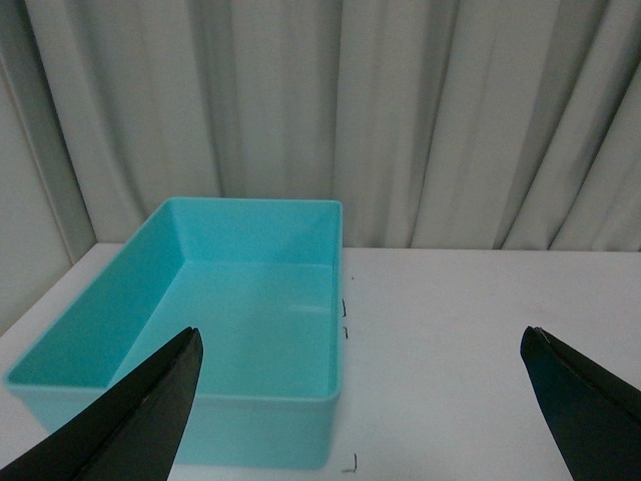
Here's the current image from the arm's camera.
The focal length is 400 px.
The side of the gripper that the turquoise plastic bin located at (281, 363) is on is the left.
The remaining forward travel before the fingers are even with the turquoise plastic bin is 0.224 m.
To point right at the turquoise plastic bin, the image-frame shift for the gripper is down.
